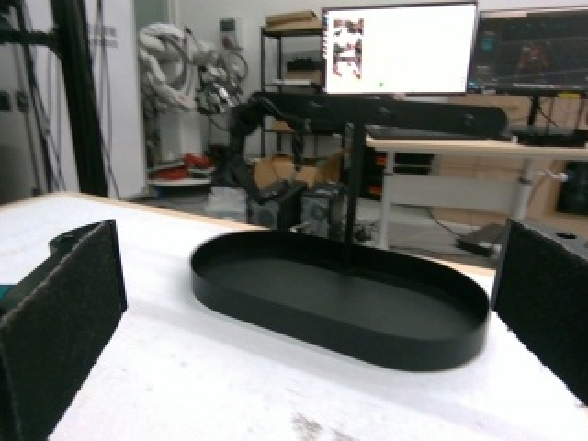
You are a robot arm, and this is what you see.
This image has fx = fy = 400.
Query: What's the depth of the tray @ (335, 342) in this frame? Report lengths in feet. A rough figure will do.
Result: about 1 foot
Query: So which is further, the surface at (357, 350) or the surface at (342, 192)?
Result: the surface at (342, 192)
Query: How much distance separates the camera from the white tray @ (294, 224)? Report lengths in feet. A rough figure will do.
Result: not in frame
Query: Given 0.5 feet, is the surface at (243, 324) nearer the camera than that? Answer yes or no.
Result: no
